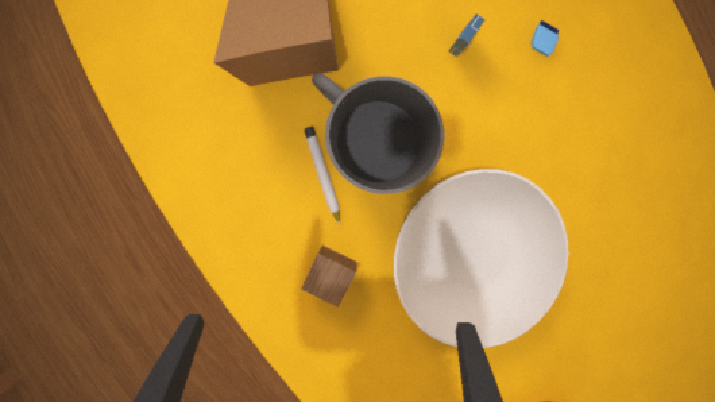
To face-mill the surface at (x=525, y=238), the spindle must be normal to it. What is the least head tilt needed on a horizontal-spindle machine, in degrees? 55 degrees.
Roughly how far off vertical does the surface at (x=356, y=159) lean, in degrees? 90 degrees.
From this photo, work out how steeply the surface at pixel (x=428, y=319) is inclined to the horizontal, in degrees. 56 degrees.
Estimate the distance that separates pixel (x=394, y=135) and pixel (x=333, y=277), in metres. 0.154 meters.
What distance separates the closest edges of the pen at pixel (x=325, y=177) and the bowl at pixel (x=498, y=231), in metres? 0.068 meters.
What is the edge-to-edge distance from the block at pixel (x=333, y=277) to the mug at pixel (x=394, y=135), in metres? 0.077 meters.
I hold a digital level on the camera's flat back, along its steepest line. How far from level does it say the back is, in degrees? 6 degrees.
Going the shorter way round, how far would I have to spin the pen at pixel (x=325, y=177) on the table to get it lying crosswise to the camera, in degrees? 72 degrees.
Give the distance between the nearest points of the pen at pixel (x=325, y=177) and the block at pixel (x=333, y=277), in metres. 0.028 meters.
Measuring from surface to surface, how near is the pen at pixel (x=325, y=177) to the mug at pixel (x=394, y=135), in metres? 0.013 meters.
